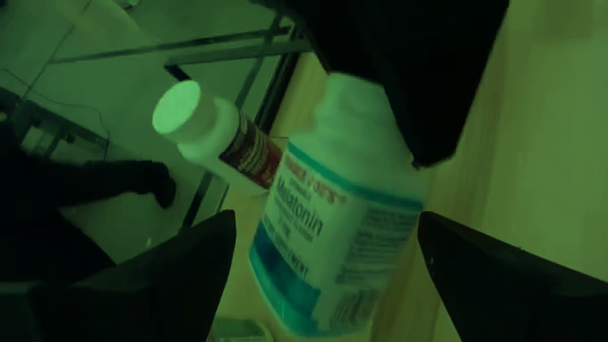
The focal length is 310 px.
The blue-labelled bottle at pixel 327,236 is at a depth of 8.7cm.
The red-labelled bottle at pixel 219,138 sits 17.4cm from the gripper's fingertips.
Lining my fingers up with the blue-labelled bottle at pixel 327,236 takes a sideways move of 0.4cm left.
